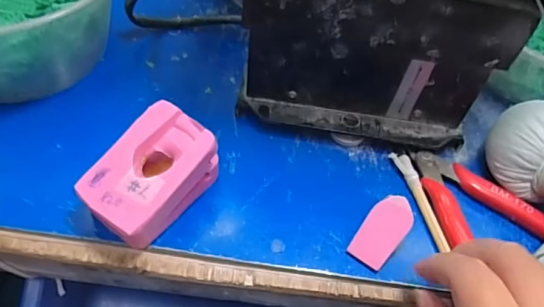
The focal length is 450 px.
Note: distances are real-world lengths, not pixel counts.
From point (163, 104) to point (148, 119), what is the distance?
1.2 cm

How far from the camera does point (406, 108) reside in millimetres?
300

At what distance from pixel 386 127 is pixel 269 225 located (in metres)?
0.106

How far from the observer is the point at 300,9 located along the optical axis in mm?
247

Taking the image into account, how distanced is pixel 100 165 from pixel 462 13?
0.689 feet

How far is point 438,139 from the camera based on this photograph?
302mm

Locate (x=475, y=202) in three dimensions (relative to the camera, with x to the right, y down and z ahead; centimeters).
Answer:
(13.1, 3.1, 28.9)

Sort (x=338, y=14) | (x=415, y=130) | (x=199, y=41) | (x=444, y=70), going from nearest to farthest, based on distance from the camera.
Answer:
(x=338, y=14) → (x=444, y=70) → (x=415, y=130) → (x=199, y=41)

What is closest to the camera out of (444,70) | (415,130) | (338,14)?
(338,14)

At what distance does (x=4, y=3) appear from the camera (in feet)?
0.955

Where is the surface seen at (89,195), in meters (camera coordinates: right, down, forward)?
(-0.097, 0.022, 0.237)

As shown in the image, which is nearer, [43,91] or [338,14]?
[338,14]

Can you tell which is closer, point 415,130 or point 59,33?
point 59,33

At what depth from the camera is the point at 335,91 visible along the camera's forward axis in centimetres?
29.7

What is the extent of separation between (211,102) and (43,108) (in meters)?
0.115

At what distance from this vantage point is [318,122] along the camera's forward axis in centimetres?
30.2

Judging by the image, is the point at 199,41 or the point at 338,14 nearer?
the point at 338,14

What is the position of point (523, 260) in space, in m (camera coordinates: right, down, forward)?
(0.110, 0.047, 0.197)

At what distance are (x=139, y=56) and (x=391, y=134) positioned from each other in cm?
19.9

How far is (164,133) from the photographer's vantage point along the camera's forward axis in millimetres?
254

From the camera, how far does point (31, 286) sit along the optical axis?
0.293 metres

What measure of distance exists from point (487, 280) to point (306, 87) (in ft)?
0.526

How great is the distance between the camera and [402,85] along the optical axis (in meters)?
0.286
